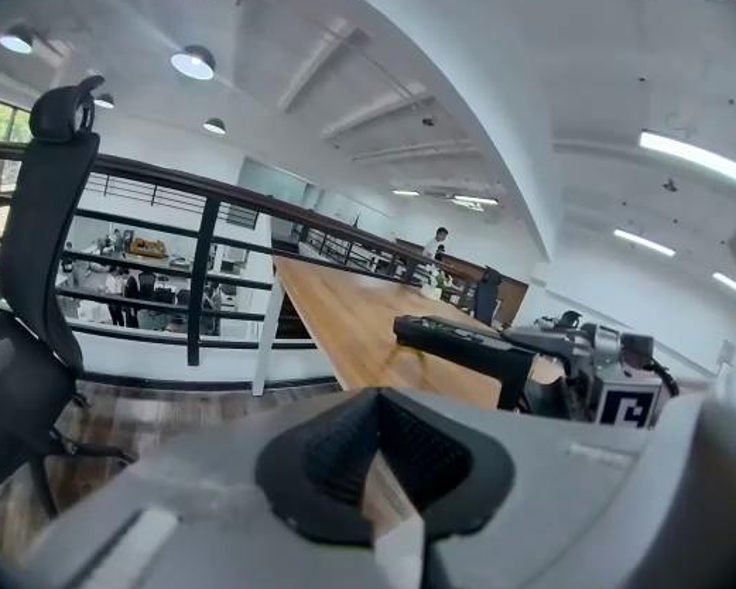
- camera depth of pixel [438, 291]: 1.2 metres.
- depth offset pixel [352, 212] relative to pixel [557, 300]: 2.3 metres.
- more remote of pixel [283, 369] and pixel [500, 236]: Pixel [500, 236].
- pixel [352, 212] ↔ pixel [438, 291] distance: 5.5 metres.
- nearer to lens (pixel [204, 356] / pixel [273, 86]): Pixel [204, 356].
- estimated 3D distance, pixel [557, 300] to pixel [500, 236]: 2.0 metres.
